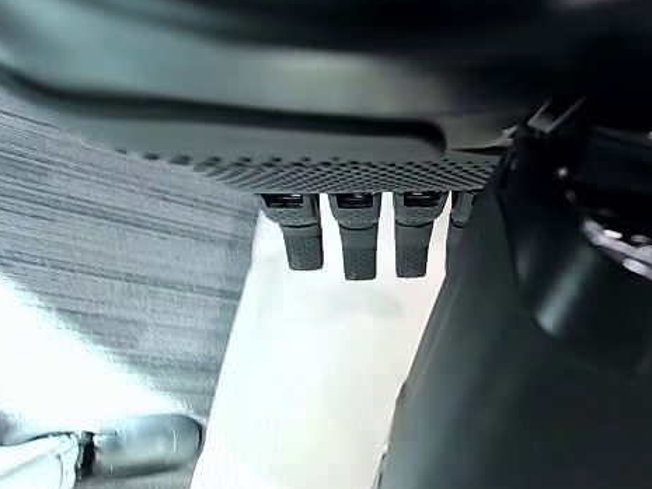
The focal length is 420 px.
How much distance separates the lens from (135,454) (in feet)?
1.983

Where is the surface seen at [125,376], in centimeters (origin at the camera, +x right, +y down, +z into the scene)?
(-26.5, 17.7, 63.0)

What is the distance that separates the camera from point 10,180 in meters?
0.624

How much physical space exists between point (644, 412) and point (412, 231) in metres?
0.107

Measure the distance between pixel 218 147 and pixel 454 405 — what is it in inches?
2.36

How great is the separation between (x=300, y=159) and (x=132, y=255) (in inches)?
24.77

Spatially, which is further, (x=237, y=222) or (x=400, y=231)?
(x=237, y=222)

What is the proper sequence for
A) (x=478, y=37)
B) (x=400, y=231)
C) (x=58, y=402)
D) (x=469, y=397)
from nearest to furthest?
1. (x=478, y=37)
2. (x=469, y=397)
3. (x=400, y=231)
4. (x=58, y=402)

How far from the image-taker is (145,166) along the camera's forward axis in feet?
2.192

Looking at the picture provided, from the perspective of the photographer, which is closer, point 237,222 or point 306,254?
point 306,254

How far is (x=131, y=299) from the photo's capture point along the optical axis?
2.127 feet

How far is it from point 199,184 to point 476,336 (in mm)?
669

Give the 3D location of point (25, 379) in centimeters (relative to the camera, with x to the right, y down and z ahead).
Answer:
(-36.8, 16.7, 60.1)

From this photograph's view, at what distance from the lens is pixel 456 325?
0.238 feet

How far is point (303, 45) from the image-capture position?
53mm

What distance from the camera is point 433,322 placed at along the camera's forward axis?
0.267ft

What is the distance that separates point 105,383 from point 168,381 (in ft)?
0.244

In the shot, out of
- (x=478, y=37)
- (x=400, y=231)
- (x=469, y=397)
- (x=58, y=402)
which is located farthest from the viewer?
(x=58, y=402)

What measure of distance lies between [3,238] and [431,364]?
0.688 metres

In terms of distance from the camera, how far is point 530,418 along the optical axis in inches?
2.46

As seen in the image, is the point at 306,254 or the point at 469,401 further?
the point at 306,254

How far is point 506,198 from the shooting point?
0.208 ft

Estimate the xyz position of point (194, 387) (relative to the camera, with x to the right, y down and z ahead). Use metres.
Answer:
(-0.182, 0.202, 0.649)
